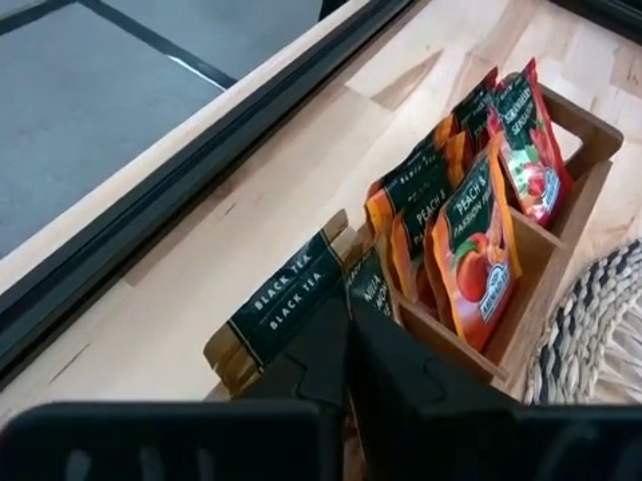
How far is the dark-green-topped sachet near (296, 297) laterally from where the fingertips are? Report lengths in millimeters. 14 millimeters left
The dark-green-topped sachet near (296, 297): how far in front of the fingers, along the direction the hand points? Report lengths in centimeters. 2.3 centimeters
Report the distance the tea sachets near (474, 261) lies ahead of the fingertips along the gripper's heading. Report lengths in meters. 0.063 meters
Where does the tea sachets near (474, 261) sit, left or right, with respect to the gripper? right
